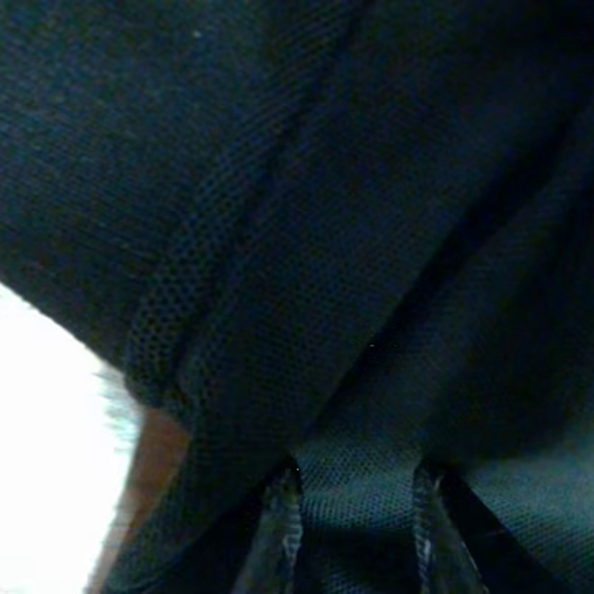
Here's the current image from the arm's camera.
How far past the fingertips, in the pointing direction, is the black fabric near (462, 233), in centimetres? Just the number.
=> 1.0
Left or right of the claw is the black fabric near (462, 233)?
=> right
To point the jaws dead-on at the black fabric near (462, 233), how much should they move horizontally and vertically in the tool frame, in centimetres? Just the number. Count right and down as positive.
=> 1.8, -4.4
